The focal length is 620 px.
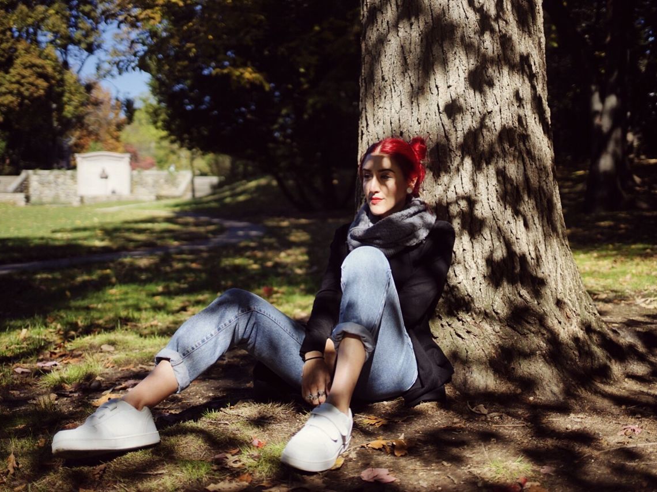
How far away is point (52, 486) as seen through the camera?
8.09 feet

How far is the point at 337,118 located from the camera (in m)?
19.8

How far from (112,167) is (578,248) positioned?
34.1 m

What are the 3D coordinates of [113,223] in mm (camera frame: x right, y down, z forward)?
(-6257, -655, 18066)

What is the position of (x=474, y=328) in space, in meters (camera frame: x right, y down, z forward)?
(0.79, 0.45, 3.37)

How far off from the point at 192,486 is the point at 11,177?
38.0 m

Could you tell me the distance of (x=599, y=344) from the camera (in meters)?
3.49

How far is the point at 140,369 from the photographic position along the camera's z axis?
433cm

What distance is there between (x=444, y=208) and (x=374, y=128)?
24.5 inches

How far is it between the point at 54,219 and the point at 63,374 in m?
17.4

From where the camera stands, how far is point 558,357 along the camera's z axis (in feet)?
10.9

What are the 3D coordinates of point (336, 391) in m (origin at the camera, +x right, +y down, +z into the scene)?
(0.03, 0.60, 2.56)

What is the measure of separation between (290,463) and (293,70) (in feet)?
57.4

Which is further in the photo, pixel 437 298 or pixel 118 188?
pixel 118 188

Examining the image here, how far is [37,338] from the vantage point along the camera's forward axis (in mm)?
5042

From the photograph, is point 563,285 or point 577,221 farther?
point 577,221

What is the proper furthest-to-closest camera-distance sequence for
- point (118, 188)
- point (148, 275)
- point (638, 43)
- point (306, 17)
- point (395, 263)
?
1. point (118, 188)
2. point (638, 43)
3. point (306, 17)
4. point (148, 275)
5. point (395, 263)

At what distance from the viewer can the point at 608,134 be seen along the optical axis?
1335 cm

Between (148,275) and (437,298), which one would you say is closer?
(437,298)

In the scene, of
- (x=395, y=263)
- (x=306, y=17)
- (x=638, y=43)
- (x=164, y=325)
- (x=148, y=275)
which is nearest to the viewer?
(x=395, y=263)

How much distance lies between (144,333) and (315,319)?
288 cm

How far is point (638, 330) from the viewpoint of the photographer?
4277mm

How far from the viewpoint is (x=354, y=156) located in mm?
20236
